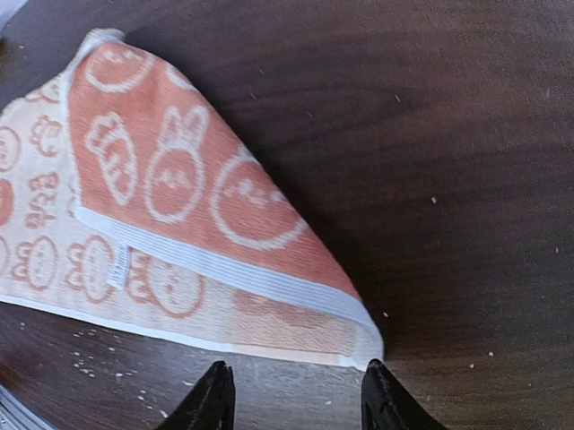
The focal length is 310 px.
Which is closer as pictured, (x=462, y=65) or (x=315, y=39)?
(x=462, y=65)

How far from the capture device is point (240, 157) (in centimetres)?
14.8

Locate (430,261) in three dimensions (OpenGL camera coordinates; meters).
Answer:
(0.066, -0.023, -0.134)

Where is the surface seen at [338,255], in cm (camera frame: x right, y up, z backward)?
(2.3, -2.1, -14.7)

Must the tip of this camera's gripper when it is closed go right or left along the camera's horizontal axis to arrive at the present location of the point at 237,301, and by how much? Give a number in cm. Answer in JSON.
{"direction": "left", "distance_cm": 3.1}

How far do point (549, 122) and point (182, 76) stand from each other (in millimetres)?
215

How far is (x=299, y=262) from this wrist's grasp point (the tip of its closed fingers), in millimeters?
53

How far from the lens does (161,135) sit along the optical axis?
163 millimetres

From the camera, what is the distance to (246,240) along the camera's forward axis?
14.0 centimetres

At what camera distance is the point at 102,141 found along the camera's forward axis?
17.4cm

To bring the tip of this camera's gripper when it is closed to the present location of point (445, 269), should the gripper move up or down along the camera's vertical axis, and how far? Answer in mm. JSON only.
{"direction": "up", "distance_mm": 28}

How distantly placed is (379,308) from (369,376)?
58 millimetres

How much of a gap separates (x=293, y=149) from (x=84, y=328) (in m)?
0.215

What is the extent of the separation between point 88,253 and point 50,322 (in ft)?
0.360

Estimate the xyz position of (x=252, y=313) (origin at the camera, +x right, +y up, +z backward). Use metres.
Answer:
(-0.021, -0.053, -0.153)

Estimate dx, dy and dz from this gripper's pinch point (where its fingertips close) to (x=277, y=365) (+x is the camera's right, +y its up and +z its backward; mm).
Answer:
(-9, -27, -58)

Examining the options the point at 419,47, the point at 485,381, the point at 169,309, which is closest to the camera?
the point at 485,381

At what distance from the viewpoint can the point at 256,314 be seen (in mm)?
153

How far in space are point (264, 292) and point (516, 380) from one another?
14.3 centimetres

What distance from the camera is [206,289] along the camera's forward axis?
0.161m

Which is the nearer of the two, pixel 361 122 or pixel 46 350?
pixel 361 122

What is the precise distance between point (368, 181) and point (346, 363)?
0.091 metres

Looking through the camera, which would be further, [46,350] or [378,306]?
[46,350]

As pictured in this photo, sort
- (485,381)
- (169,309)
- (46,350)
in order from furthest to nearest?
(46,350) → (169,309) → (485,381)

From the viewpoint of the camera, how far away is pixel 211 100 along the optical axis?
17.4 centimetres

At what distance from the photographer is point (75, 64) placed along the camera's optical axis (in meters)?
0.190

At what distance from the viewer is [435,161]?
136 mm
